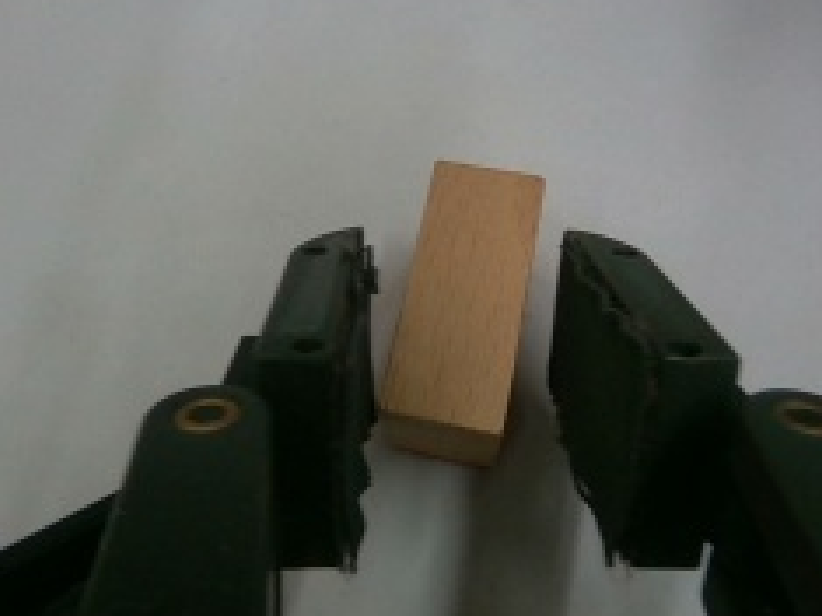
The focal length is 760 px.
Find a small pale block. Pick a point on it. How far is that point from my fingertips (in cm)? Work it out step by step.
Where the fingertips would meet: at (456, 320), depth ≈ 11.4 cm
Small pale block: at (463, 309), depth ≈ 9.5 cm
Ahead = object depth - fingertip depth = 9.5 - 11.4 = -1.9 cm
Right of the fingertips ≈ -0.1 cm
Down from the fingertips ≈ -0.3 cm
Total distance = √(ahead² + right² + down²) = √((-1.9)² + (-0.1)² + (-0.3)²) = 1.9 cm
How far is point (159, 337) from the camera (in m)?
0.123
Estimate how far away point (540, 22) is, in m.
0.143
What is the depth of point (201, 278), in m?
0.127
